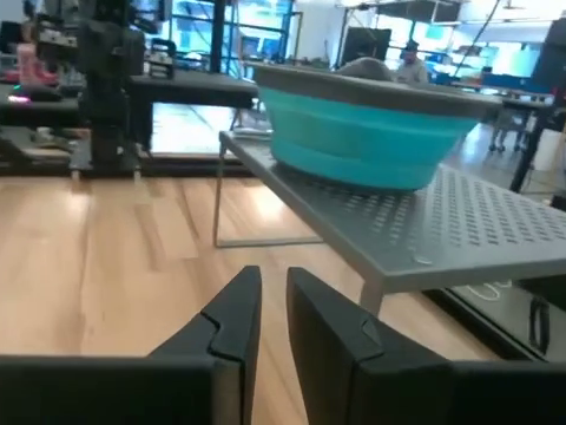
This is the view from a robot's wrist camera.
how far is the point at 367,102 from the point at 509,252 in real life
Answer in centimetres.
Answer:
Best guess: 12.7 cm.
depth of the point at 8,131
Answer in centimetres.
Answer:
Roughly 89.2 cm from the viewpoint.
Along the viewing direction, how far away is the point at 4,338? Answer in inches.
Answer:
The depth is 11.8 in.
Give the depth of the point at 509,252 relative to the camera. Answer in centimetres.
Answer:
It's roughly 24.7 cm from the lens.
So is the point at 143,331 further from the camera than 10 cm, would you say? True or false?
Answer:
True.
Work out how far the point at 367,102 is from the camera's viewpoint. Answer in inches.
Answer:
It's about 9.6 in away.
